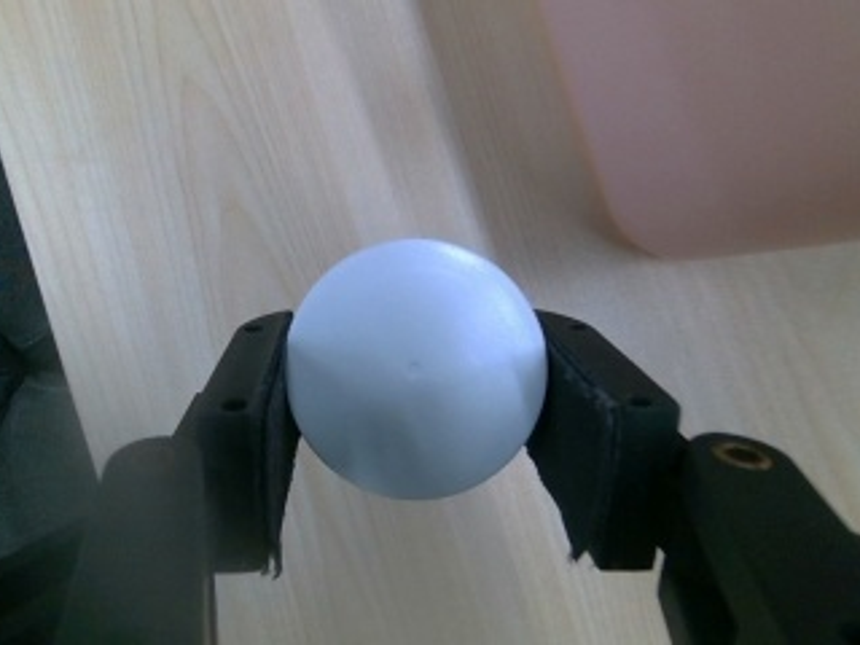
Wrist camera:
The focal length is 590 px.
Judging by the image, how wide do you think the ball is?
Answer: 38 mm
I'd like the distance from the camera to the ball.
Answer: 80 mm
